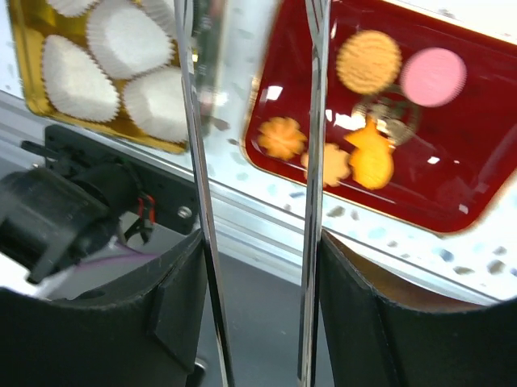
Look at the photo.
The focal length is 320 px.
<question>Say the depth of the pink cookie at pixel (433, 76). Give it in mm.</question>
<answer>The range from the camera to the pink cookie at pixel (433, 76) is 253 millimeters.</answer>
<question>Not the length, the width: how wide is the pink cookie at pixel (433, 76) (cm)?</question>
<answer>To fit around the pink cookie at pixel (433, 76), the fingers should spread 4.9 centimeters.</answer>
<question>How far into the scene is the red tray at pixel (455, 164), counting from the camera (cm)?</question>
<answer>The camera is separated from the red tray at pixel (455, 164) by 28.8 centimeters.</answer>
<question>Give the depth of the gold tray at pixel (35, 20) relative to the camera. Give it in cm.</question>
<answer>The camera sees the gold tray at pixel (35, 20) at a depth of 28.1 centimeters.</answer>
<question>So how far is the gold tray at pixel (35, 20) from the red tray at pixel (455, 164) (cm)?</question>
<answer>The direct distance between the gold tray at pixel (35, 20) and the red tray at pixel (455, 164) works out to 40.0 centimeters.</answer>
